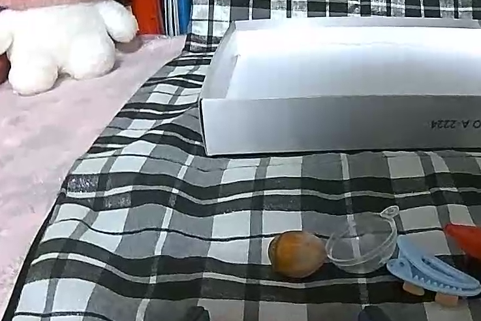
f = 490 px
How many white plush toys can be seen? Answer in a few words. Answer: One plush toy
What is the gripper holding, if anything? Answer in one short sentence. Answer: The gripper isn't holding anything.
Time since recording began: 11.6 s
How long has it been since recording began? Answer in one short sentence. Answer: It has been 11.6 s since recording began.
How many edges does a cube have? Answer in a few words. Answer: Twelve edges
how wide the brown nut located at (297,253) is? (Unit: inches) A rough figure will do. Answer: 1
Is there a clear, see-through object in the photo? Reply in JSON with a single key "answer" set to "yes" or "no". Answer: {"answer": "yes"}
